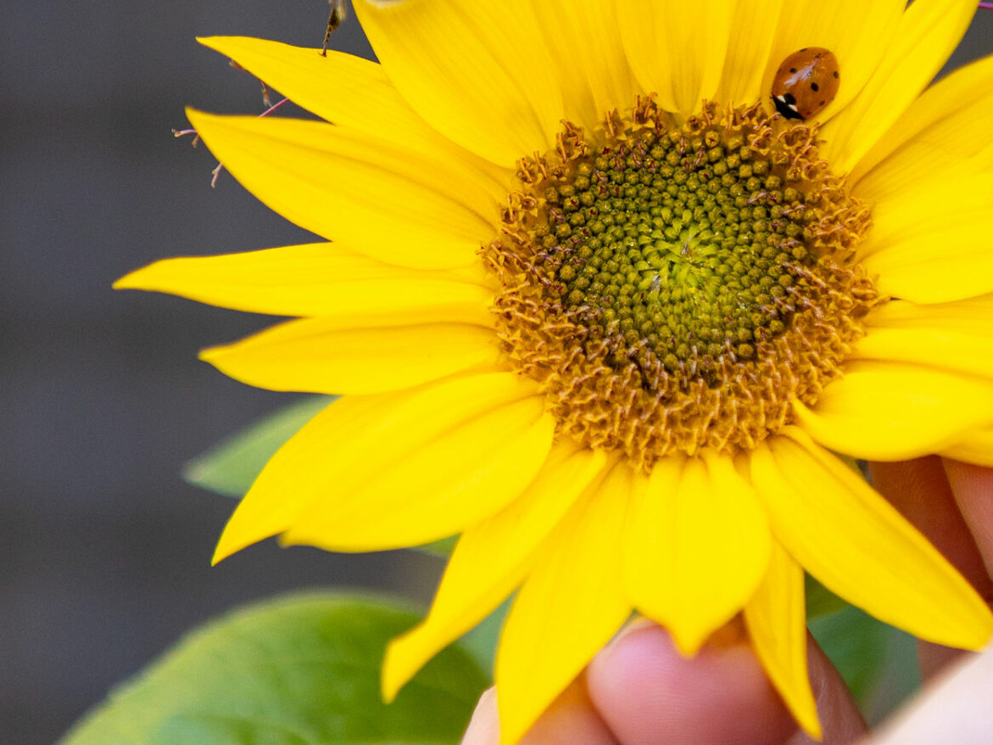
Query: Can you tell how far the flower disc florets is from the camera? Round it. Don't use digits.
Result: Eighteen centimetres.
Query: I need the actual distance from the yellow petal seen at (308, 282) to the flower disc florets seen at (680, 279), not the on-screen one. Round it. Don't use digits.
Result: Four centimetres.
Query: What is the distance between the camera and the yellow petal seen at (308, 282)? Round it. Don't use digits.
Result: Sixteen centimetres.
